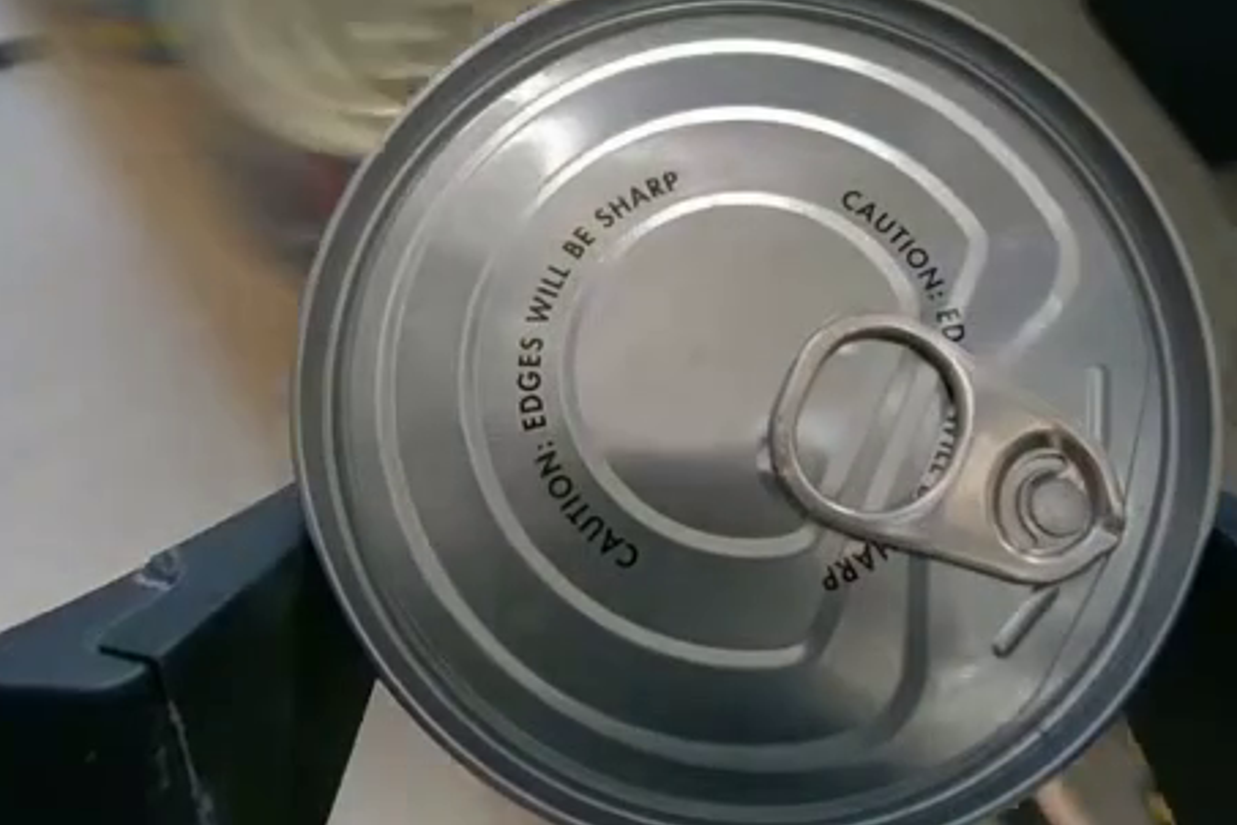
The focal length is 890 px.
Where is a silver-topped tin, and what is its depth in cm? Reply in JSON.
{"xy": [749, 394], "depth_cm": 7.5}
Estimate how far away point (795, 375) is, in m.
0.074
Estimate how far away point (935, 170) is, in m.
0.081
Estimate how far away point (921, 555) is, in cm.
7.2
